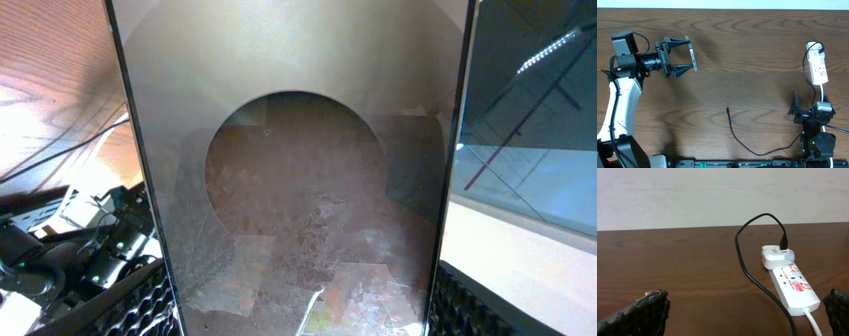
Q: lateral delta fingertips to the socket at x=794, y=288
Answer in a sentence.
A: That's 0.094 m right.
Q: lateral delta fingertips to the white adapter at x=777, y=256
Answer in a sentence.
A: That's 0.071 m right.
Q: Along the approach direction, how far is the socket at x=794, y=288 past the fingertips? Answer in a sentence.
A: I'd say 0.167 m.
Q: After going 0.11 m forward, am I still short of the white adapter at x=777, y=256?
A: yes
